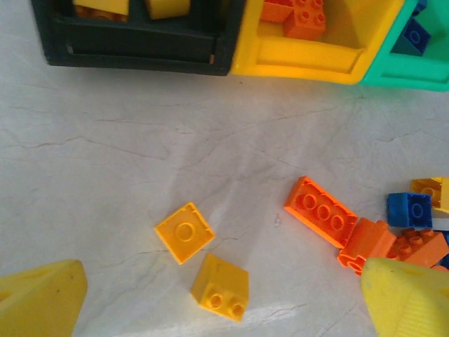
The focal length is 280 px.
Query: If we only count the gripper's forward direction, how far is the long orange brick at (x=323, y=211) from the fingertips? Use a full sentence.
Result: The gripper's remaining advance to be level with the long orange brick at (x=323, y=211) is 127 millimetres.
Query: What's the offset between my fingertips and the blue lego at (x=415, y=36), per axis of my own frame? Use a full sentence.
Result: In the tool frame, the blue lego at (x=415, y=36) is offset from the fingertips by 202 millimetres right, 72 millimetres up and 245 millimetres forward.
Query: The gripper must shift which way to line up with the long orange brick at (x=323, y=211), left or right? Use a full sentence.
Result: To center on the long orange brick at (x=323, y=211), the arm must translate right.
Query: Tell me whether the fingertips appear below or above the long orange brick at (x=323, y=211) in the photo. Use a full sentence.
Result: The fingertips appear below the long orange brick at (x=323, y=211) in the photo.
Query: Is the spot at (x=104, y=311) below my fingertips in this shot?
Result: Yes.
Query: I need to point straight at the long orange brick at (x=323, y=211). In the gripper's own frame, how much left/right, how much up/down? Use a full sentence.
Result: Aligning the claw with the long orange brick at (x=323, y=211) in gripper coordinates takes 87 millimetres right and 63 millimetres down.
